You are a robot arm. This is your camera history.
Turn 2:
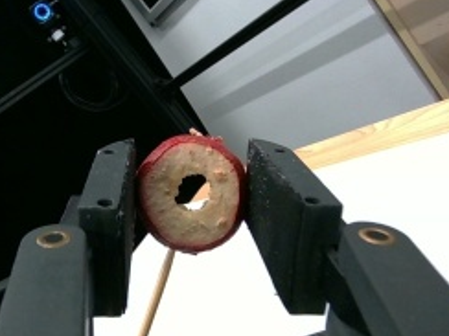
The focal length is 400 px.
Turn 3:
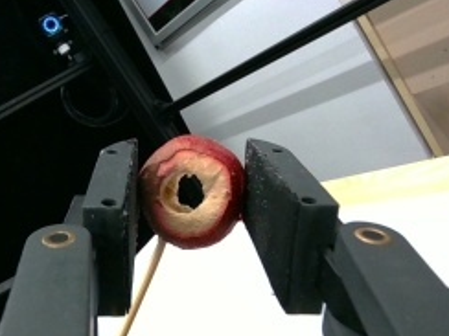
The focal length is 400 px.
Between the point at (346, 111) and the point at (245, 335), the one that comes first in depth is the point at (245, 335).
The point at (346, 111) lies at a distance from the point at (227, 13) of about 0.6 m.
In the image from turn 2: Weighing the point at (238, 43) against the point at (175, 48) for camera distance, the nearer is the point at (238, 43).
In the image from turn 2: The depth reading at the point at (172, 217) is 0.1 m.
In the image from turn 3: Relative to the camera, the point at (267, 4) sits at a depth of 1.5 m.
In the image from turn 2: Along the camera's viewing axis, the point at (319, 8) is 1.5 m out.
